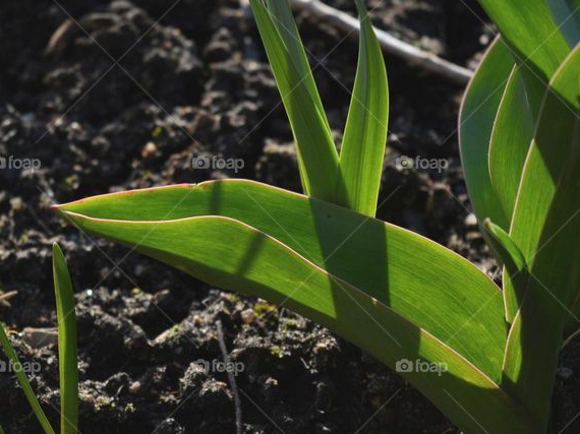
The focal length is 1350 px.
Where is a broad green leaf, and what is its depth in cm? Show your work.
Pixel: (341, 290)
Edge pixels: (68, 204), (540, 428)
Size in the image = √((540 − 68)² + (428 − 204)²) = 522 px
Actual size ≈ 15.8 cm
Depth = focal length × actual size / size in the image = 1350 × 15.8 / 522 = 40.9 cm
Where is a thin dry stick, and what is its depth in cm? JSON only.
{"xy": [234, 398], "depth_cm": 47.2}
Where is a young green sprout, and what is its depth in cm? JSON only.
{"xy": [65, 364], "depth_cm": 41.9}
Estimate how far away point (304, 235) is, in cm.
41.1
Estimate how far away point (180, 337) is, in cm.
49.6
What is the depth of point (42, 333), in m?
0.499
